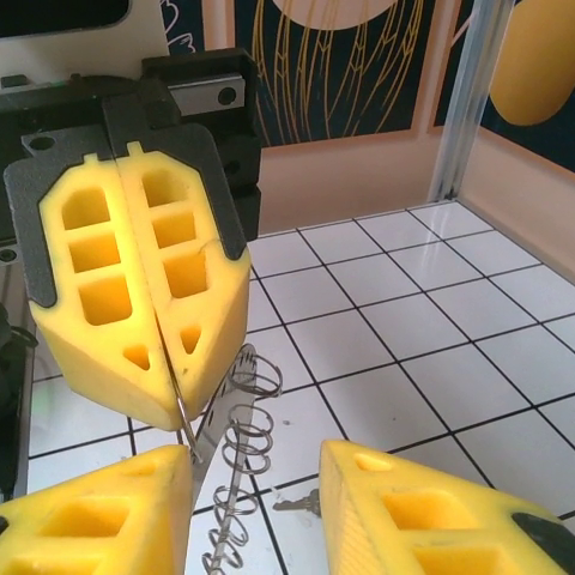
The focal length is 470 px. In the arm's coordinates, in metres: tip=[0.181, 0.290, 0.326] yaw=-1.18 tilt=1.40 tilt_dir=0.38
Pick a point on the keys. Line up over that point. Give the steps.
Keys: at (298, 503)
Spot straight below the gripper: below the picture
Error right in the picture ≈ 0.046 m
Error up in the picture ≈ 0.168 m
Picture right, in the arm's axes = (cos(yaw), sin(yaw)) = (cos(-1.18), sin(-1.18)) = (0.381, -0.925)
Picture up, in the arm's axes = (-sin(yaw), cos(yaw)) = (0.925, 0.381)
Move = error right × picture right + error up × picture up = 0.046 × (0.381, -0.925) + 0.168 × (0.925, 0.381) = (0.173, 0.021) m
Target = tip + move = (0.181, 0.290) + (0.173, 0.021) = (0.354, 0.311) m
Length of the move = √(0.173² + 0.021²) = 0.174 m
Already lined up (within 0.02 m)? 0.174 ≥ 0.02, so no
